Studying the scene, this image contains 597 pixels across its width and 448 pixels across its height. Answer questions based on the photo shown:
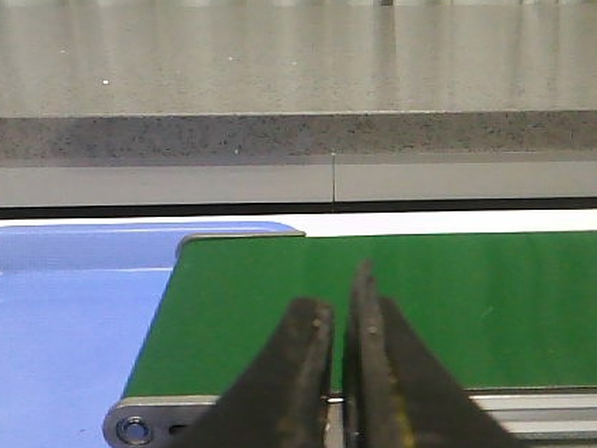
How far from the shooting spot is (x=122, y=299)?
0.51 meters

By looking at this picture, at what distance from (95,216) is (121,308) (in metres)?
0.18

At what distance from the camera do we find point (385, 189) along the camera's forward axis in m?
0.63

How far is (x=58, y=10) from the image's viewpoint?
1.13m

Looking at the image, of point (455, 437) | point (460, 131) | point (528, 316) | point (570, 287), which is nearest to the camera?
point (455, 437)

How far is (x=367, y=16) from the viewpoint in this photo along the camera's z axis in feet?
3.49

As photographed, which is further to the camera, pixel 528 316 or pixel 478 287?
pixel 478 287

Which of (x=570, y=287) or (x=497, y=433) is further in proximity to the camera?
(x=570, y=287)

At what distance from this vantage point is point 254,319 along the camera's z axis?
365 mm

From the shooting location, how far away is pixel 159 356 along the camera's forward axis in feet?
1.12

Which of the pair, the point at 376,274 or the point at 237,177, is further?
the point at 237,177

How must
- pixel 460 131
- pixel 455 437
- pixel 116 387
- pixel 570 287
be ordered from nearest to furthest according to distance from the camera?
pixel 455 437
pixel 570 287
pixel 116 387
pixel 460 131

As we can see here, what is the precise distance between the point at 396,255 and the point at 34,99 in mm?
401

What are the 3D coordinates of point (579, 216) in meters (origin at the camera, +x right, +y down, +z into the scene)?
(0.249, -0.007, 0.605)

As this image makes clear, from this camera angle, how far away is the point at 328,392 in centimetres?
10.2

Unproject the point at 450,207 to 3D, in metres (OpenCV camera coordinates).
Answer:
(0.140, -0.015, 0.632)

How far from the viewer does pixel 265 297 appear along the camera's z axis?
384 mm

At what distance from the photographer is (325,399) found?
10.1 cm

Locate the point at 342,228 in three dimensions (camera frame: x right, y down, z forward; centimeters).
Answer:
(3.8, 0.4, 60.3)

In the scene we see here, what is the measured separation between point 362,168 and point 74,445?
1.101 feet

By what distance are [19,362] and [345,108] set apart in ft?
1.05

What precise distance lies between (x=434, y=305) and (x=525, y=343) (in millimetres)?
53

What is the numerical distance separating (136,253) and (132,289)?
36 mm
